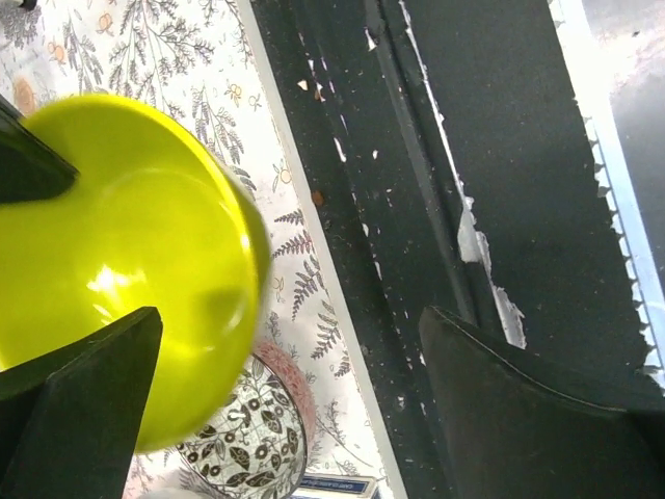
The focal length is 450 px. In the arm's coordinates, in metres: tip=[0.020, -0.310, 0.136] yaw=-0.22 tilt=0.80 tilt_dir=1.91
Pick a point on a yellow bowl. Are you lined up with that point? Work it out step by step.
Yellow bowl: at (150, 238)
Spot straight below the gripper: (401, 246)
Error right in the picture ≈ -0.068 m
Error up in the picture ≈ 0.019 m
Picture right, in the arm's axes = (cos(yaw), sin(yaw)) = (cos(-0.22), sin(-0.22)) = (0.976, -0.218)
Picture up, in the arm's axes = (-sin(yaw), cos(yaw)) = (0.218, 0.976)
Move = error right × picture right + error up × picture up = -0.068 × (0.976, -0.218) + 0.019 × (0.218, 0.976) = (-0.062, 0.033) m
New position = tip + move = (0.020, -0.310) + (-0.062, 0.033) = (-0.042, -0.277) m
Distance to move = √((-0.062)² + 0.033²) = 0.070 m
Lined up (within 0.02 m)? 0.070 ≥ 0.02, so no
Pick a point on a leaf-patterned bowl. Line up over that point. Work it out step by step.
Leaf-patterned bowl: at (244, 452)
Spot straight below the gripper: (401, 246)
Error right in the picture ≈ -0.099 m
Error up in the picture ≈ -0.155 m
Picture right, in the arm's axes = (cos(yaw), sin(yaw)) = (cos(-0.22), sin(-0.22)) = (0.976, -0.218)
Picture up, in the arm's axes = (-sin(yaw), cos(yaw)) = (0.218, 0.976)
Move = error right × picture right + error up × picture up = -0.099 × (0.976, -0.218) + (-0.155) × (0.218, 0.976) = (-0.130, -0.130) m
New position = tip + move = (0.020, -0.310) + (-0.130, -0.130) = (-0.110, -0.440) m
Distance to move = √((-0.130)² + (-0.130)²) = 0.184 m
Already lined up (within 0.02 m)? 0.184 ≥ 0.02, so no
